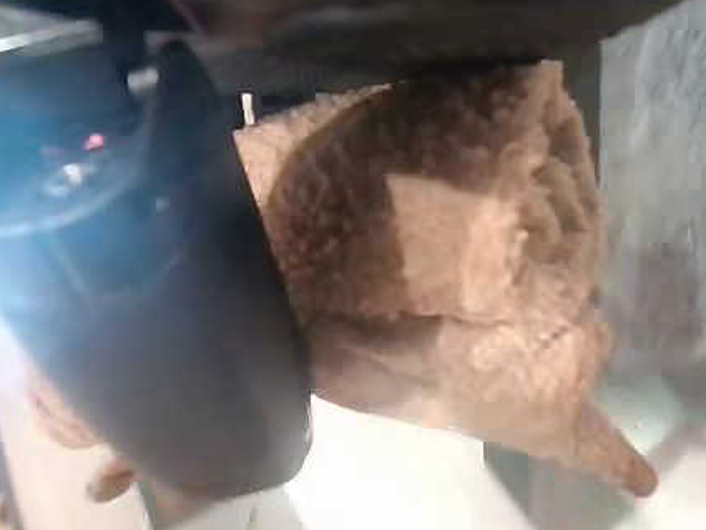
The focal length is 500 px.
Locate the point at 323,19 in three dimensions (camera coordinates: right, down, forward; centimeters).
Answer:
(-0.4, -2.9, 5.7)

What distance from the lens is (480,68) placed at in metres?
0.07

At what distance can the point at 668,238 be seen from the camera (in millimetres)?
288

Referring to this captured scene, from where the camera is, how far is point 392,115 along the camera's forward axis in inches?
2.72

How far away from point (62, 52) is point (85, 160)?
1.2 centimetres

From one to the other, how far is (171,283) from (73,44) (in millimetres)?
28

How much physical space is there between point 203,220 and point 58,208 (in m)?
0.02

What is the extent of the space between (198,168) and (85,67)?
0.62 inches

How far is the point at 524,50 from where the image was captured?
0.06 m

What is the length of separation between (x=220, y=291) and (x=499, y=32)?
0.157 feet

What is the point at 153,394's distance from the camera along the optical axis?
0.07 metres

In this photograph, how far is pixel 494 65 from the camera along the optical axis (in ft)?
0.21

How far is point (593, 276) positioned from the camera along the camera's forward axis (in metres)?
0.08

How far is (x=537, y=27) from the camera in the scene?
2.41 inches

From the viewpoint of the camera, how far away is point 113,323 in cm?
5.9

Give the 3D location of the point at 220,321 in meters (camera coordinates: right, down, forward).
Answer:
(-0.018, 0.008, 0.067)

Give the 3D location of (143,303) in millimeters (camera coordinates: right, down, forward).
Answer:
(-25, 5, 59)

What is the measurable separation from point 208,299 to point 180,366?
0.035 feet
